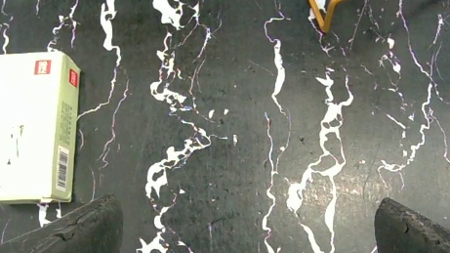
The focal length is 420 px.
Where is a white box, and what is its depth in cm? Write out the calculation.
Pixel: (29, 108)
Edges: (22, 201), (32, 53)
Size in pixels = √((32 − 22)² + (201 − 53)²) = 148 px
Physical size ≈ 11.1 cm
Distance = focal length × physical size ÷ size in pixels = 420 × 11.1 ÷ 148 = 31.5 cm
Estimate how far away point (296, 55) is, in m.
0.340
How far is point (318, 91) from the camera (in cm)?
33.2
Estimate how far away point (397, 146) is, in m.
0.317
